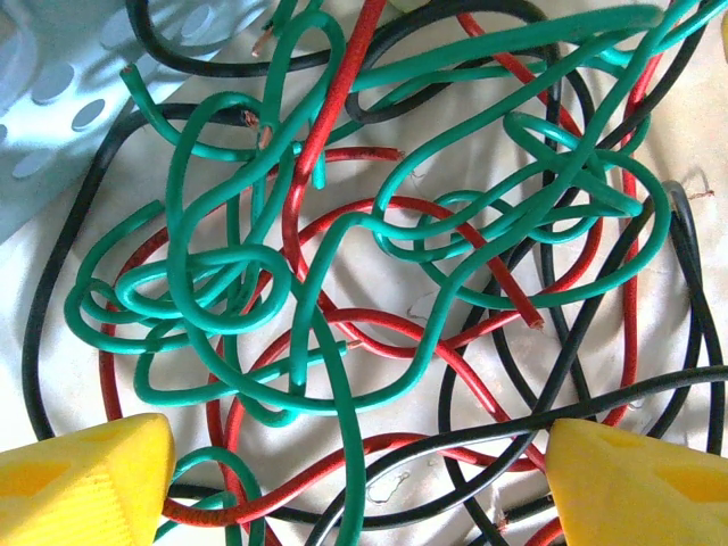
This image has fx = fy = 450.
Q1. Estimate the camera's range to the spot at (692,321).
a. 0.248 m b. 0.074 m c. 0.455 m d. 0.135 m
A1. d

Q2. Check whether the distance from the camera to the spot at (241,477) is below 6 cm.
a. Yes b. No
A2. b

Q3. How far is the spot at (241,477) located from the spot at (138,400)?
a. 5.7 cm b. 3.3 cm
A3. b

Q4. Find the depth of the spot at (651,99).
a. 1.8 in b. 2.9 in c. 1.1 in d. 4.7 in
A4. d

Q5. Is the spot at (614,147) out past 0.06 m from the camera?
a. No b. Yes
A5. b

